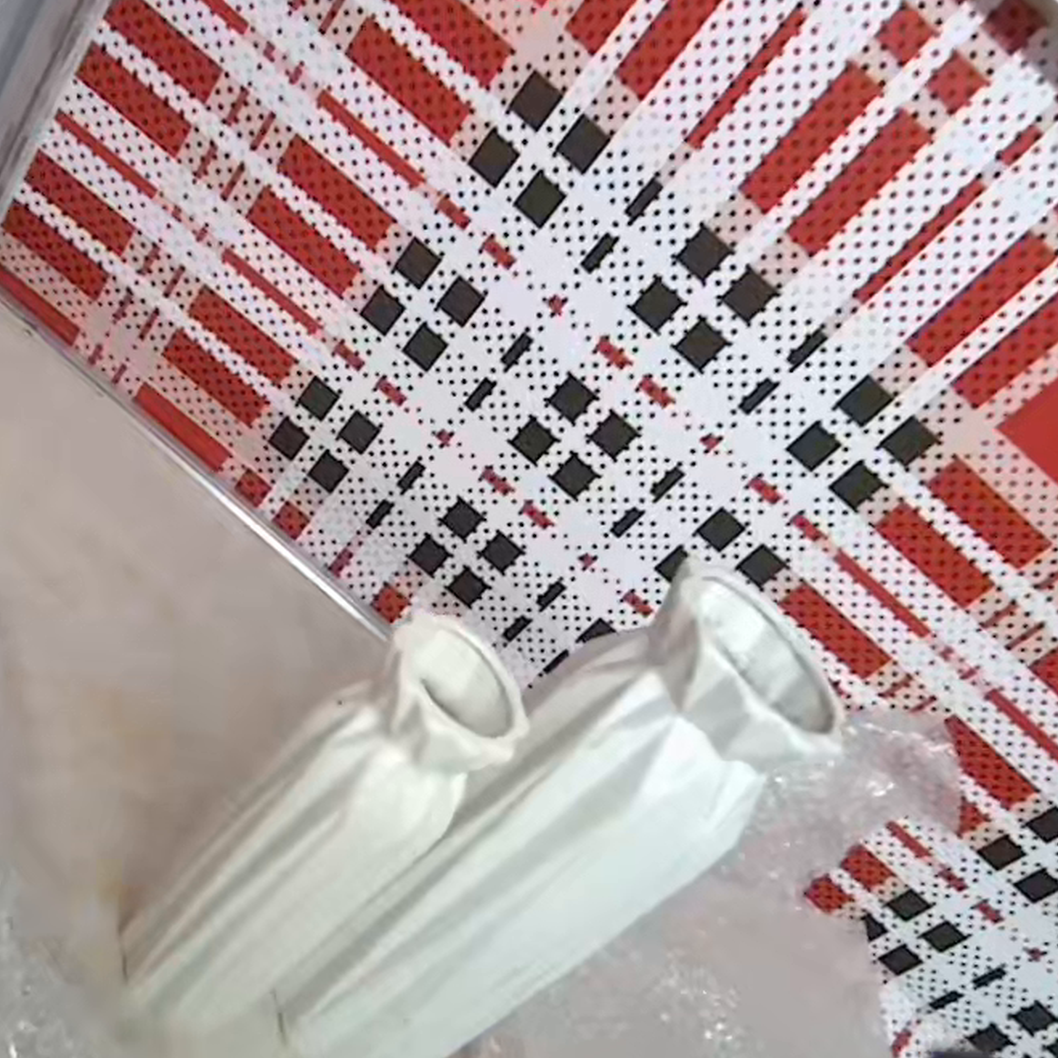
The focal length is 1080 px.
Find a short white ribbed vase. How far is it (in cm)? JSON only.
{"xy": [341, 816], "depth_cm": 33.4}
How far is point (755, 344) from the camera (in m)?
0.552
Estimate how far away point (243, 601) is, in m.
0.580
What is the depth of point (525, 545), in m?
0.644
